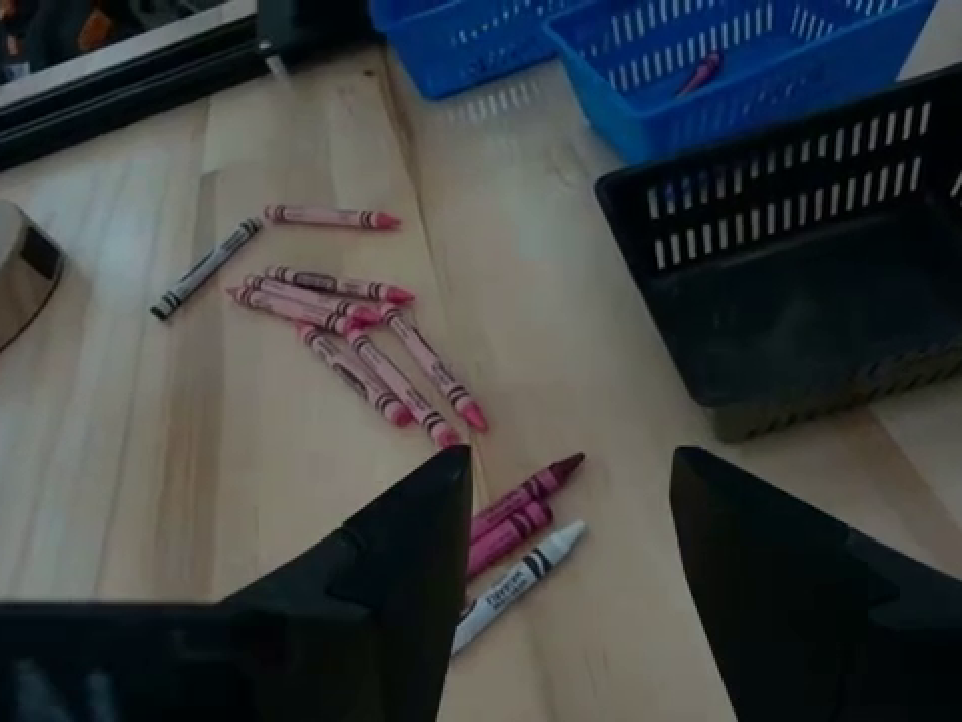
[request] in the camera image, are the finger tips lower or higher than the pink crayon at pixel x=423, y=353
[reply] lower
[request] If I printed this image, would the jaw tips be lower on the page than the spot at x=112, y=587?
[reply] no
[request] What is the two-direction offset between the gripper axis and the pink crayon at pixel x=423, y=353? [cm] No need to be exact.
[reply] left 5cm, down 4cm
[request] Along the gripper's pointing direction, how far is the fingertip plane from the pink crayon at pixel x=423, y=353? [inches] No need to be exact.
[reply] 7in
